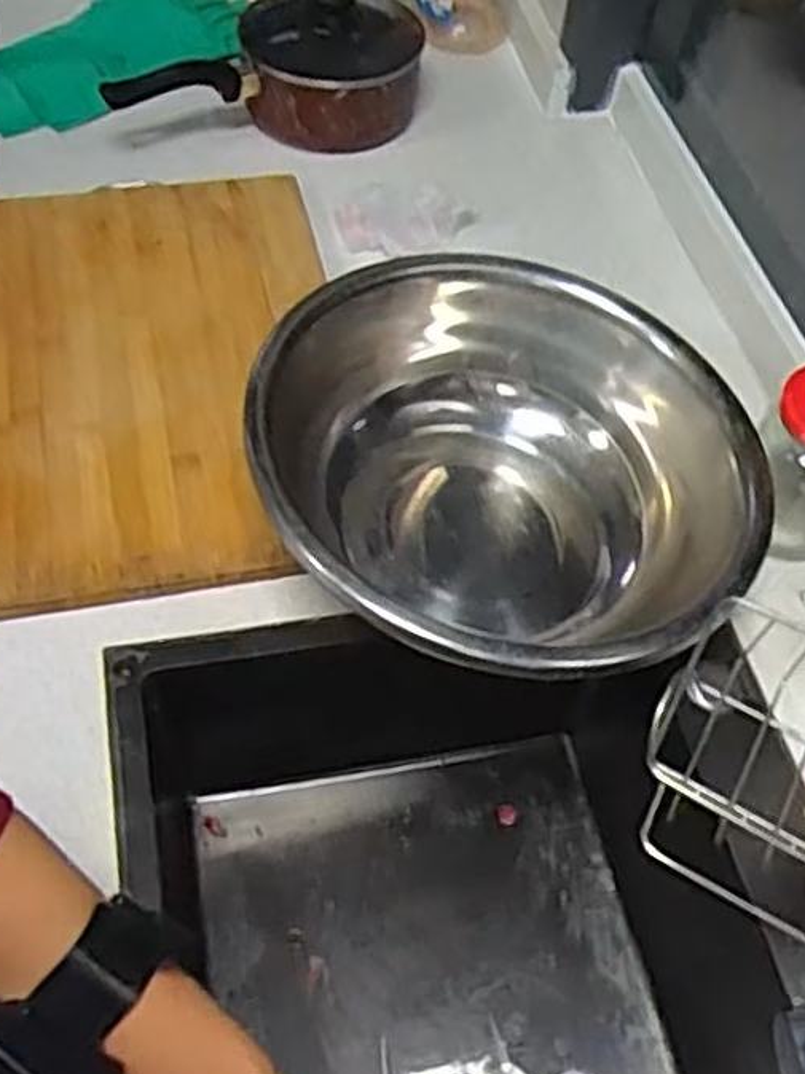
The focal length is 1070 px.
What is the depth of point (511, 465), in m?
0.67
